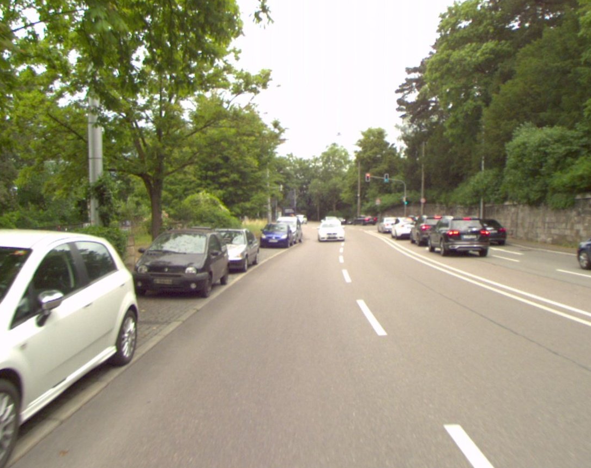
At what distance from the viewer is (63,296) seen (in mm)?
5218

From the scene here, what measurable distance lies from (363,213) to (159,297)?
225 ft

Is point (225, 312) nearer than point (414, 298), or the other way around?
point (225, 312)

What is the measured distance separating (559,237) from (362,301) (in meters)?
18.8

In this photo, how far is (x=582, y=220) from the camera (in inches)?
891

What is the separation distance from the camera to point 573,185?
22.4 m

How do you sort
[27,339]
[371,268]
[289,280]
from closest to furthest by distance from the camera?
[27,339] → [289,280] → [371,268]

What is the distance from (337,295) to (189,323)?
385 centimetres

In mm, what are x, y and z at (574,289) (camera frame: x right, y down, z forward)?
(6392, 1267, 11422)

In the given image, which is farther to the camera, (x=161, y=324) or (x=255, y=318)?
(x=255, y=318)

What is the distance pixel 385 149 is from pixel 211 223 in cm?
5972

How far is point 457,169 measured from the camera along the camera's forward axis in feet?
152

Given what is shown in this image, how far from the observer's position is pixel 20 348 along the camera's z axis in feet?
11.3

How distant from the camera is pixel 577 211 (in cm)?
2308

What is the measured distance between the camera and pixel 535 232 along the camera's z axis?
28.2 m

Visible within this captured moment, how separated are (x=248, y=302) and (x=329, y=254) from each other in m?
13.8

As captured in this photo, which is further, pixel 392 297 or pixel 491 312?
pixel 392 297

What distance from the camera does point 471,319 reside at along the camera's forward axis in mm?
8192

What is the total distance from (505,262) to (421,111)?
174ft

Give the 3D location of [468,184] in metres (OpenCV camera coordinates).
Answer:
(15.58, -4.49, 44.93)

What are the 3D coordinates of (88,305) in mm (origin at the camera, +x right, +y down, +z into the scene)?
(-1913, 655, 4578)

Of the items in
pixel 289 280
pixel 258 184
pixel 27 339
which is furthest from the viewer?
pixel 258 184

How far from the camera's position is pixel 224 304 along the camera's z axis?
1034 centimetres
